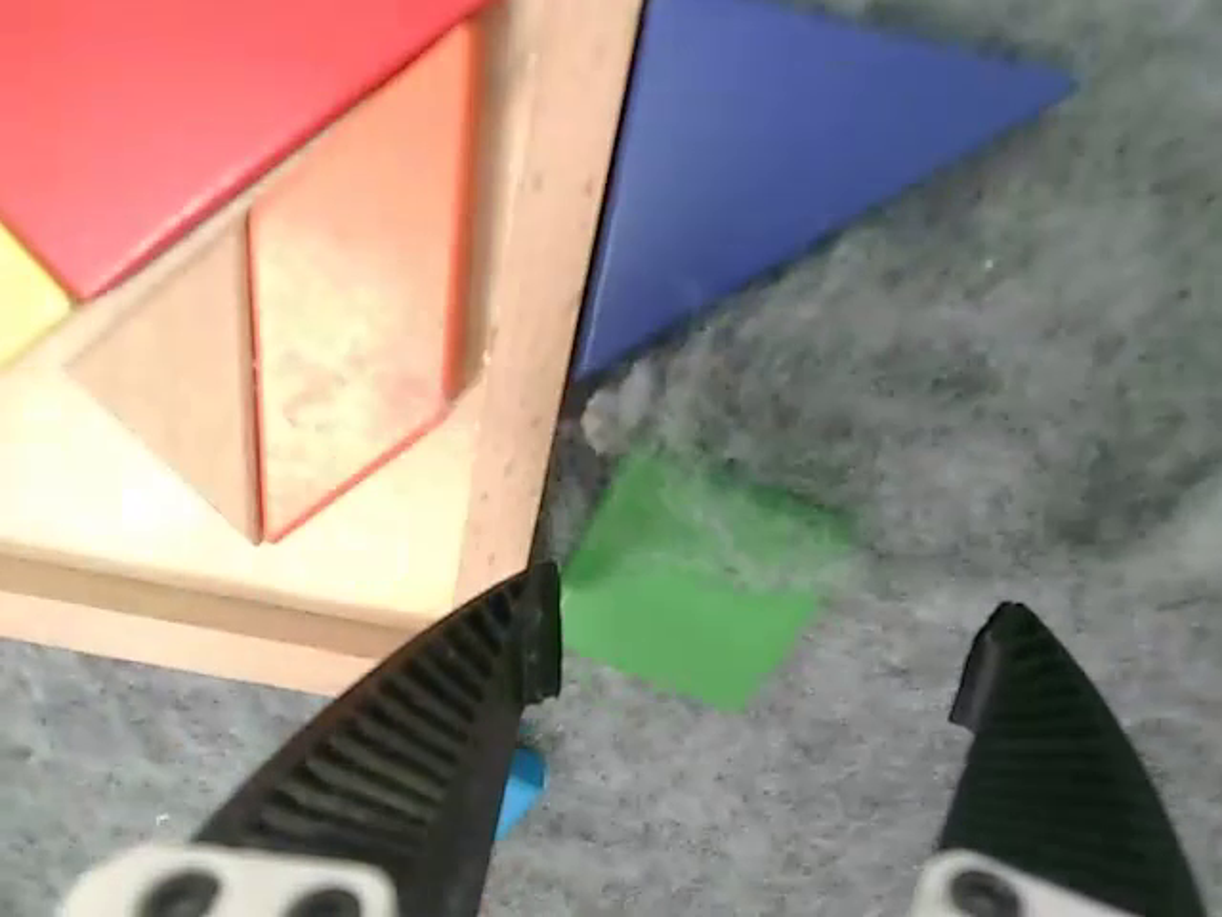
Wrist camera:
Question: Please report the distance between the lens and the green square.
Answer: 13.0 cm.

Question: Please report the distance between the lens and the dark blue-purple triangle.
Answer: 10.1 cm.

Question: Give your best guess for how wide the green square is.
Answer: 3.7 cm.

